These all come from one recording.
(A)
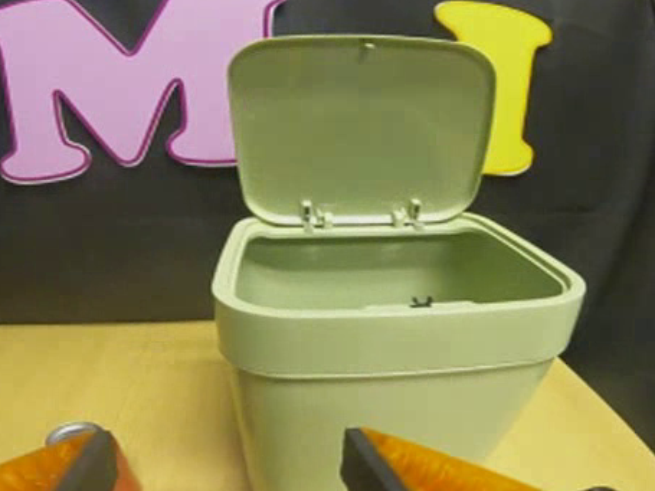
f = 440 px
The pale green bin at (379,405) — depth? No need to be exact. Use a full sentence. In camera coordinates, the pale green bin at (379,405) has a depth of 0.23 m.
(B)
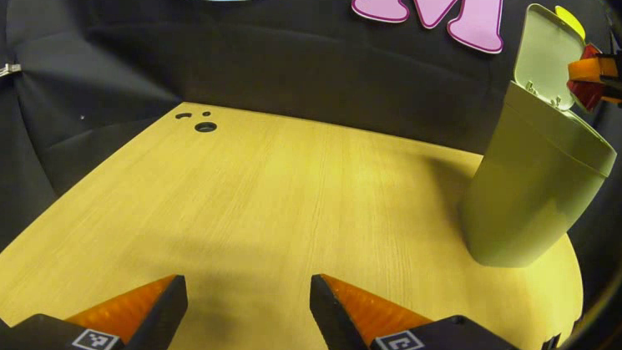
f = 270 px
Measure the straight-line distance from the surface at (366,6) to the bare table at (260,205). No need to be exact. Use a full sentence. A string stretched from the surface at (366,6) to the bare table at (260,205) would measure 0.48 m.
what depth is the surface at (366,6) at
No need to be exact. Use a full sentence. Measured from the camera, the surface at (366,6) is 0.44 m away.
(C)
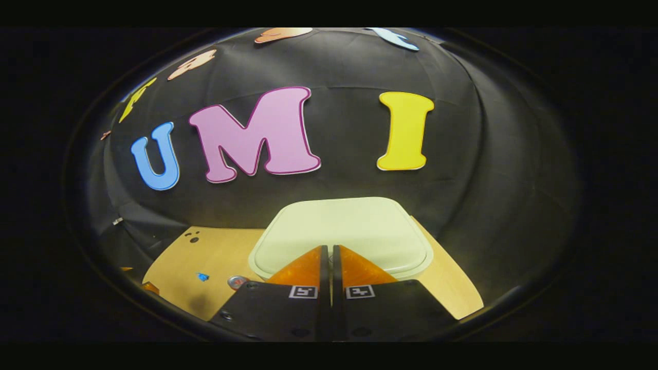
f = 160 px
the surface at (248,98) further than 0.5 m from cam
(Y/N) N.
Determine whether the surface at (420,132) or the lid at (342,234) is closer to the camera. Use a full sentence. In this photo, of the surface at (420,132) and the lid at (342,234), the one closer to the camera is the lid at (342,234).
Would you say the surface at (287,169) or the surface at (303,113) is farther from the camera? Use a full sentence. When the surface at (287,169) and the surface at (303,113) are compared by camera distance, the farther is the surface at (287,169).
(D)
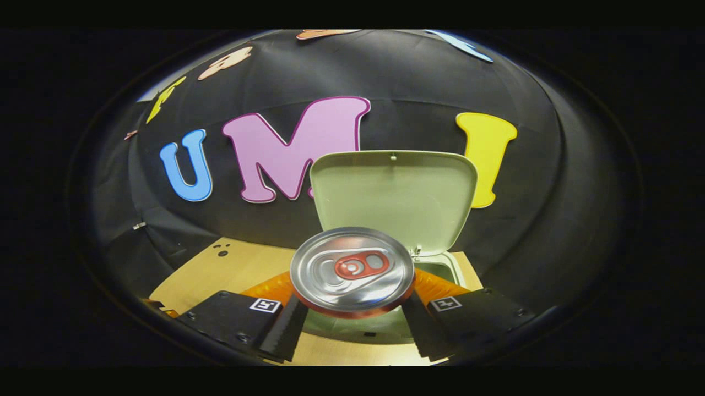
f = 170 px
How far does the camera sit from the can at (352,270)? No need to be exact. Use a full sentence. From the lens, the can at (352,270) is about 0.10 m away.
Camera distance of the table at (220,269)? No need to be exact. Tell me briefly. The table at (220,269) sits 0.47 m from the camera.
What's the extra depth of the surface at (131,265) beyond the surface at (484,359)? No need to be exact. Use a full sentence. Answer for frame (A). The distance from the camera to the surface at (131,265) minus the distance to the surface at (484,359) comes out to 0.35 m.
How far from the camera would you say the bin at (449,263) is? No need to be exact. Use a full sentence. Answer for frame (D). The photo places the bin at (449,263) at a depth of 0.22 m.
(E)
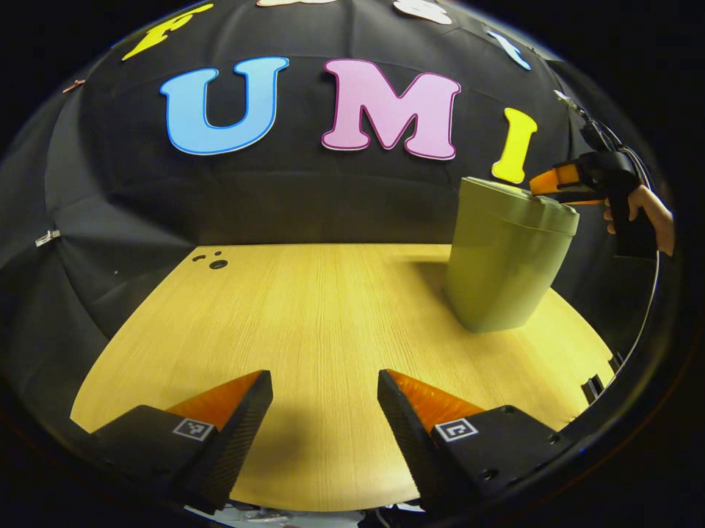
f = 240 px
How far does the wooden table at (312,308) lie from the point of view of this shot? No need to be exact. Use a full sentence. The estimated depth of the wooden table at (312,308) from the camera is 0.47 m.
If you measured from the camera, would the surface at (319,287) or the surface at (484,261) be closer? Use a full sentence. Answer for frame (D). Between the surface at (319,287) and the surface at (484,261), the lens is nearest to the surface at (319,287).
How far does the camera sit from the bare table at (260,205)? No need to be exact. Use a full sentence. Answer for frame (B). In camera coordinates, the bare table at (260,205) has a depth of 0.43 m.
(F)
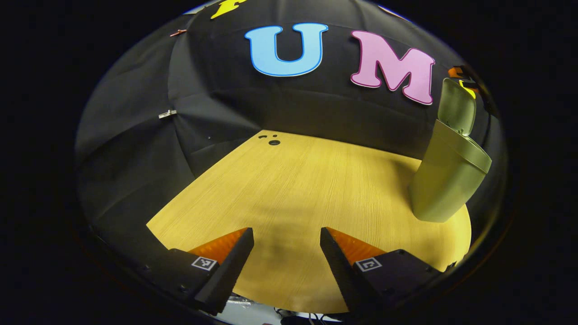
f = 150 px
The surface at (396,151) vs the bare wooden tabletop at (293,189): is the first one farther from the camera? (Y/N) Y.
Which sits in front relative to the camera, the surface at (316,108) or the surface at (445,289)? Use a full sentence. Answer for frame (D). Depth-wise, of the surface at (316,108) and the surface at (445,289), the nearer is the surface at (445,289).
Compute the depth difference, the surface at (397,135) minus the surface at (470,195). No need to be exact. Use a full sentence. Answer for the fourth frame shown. Along the optical axis, the surface at (397,135) is offset behind the surface at (470,195) by 0.12 m.
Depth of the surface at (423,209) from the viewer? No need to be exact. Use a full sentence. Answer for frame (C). The surface at (423,209) has a depth from the camera of 0.56 m.
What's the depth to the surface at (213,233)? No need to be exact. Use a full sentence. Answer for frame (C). Measured from the camera, the surface at (213,233) is 0.59 m away.
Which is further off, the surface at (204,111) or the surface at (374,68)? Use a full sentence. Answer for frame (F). When the surface at (204,111) and the surface at (374,68) are compared by camera distance, the farther is the surface at (204,111).
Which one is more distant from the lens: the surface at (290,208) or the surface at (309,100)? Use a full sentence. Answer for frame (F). Between the surface at (309,100) and the surface at (290,208), the one that lies farther from the camera is the surface at (309,100).
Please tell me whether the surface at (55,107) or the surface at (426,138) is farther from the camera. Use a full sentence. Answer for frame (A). Of the pair the surface at (55,107) and the surface at (426,138), the one farther out is the surface at (55,107).
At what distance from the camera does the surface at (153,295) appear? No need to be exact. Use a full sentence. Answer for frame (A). In camera coordinates, the surface at (153,295) has a depth of 0.60 m.
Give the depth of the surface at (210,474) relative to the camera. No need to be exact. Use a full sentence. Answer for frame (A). The distance between the lens and the surface at (210,474) is 0.37 m.
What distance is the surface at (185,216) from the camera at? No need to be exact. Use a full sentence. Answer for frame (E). The photo places the surface at (185,216) at a depth of 0.57 m.
